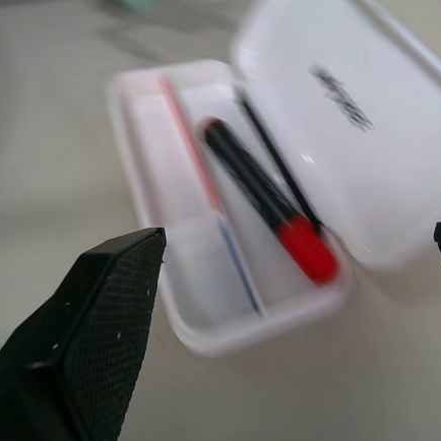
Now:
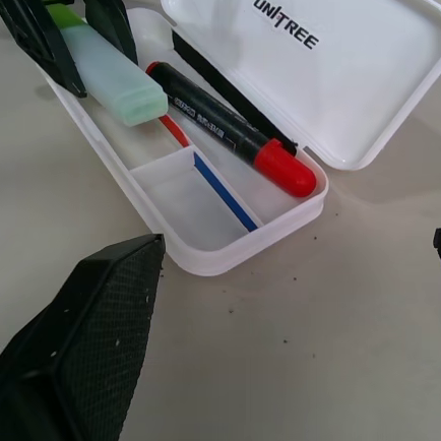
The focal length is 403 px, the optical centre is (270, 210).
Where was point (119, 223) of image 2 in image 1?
hidden
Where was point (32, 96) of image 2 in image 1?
[96, 140]
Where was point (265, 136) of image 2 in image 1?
[292, 209]
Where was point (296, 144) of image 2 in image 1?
[323, 227]
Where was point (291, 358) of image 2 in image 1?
out of view
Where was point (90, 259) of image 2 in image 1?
on the gripper
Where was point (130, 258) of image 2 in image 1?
on the gripper
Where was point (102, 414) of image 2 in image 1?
on the gripper
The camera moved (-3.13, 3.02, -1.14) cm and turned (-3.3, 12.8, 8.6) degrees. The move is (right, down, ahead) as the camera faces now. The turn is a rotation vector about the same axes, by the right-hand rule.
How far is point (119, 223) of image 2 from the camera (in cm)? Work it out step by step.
In image 1: hidden, so can't triangulate
Depth by eye ≈ 19.2 cm
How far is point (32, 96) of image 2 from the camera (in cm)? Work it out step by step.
In image 1: (96, 140)
Lens distortion: small
With the camera's turn undone = (96, 140) rotated by (3.3, -12.8, -8.6) degrees = (-39, 143)
Parallax in x = -39 - 32 = -71 px
Pixels from centre = -39 - 270 = -309 px
Depth = (focal length × move right - pixels from centre × move ahead) / parallax = (403 × (-3.13) - (-309) × (-1.14)) / (-71) = (-1261.39 - 352.26) / (-71) = -1613.65 / (-71) = 22.7 cm
